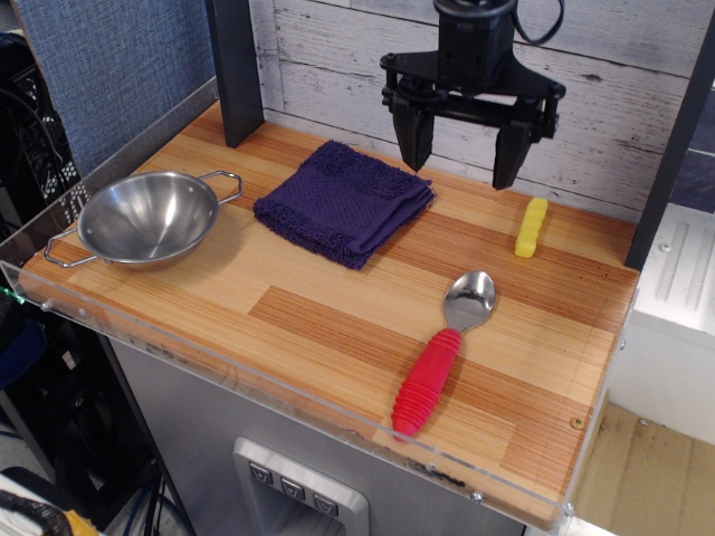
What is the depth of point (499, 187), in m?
0.40
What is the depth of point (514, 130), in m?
0.36
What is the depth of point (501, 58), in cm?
36.2
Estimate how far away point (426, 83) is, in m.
0.40
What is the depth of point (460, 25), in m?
0.34
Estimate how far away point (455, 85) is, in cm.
36.0
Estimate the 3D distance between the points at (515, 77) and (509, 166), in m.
0.05
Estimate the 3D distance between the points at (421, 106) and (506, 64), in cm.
5.2
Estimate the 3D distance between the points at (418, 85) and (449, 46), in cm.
4.2
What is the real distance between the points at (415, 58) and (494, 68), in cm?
4.8
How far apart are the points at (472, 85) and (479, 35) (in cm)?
2.9
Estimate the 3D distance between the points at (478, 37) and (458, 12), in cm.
2.0
